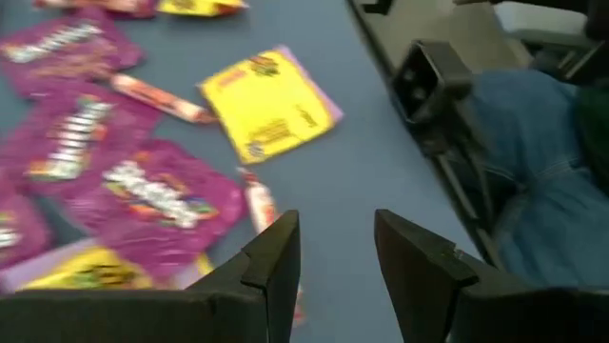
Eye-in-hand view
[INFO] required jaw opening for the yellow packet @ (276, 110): 7.3 cm
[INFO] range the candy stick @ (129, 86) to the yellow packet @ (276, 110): 10.0 cm
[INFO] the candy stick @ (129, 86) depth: 20.7 cm
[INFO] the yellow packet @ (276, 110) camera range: 21.5 cm
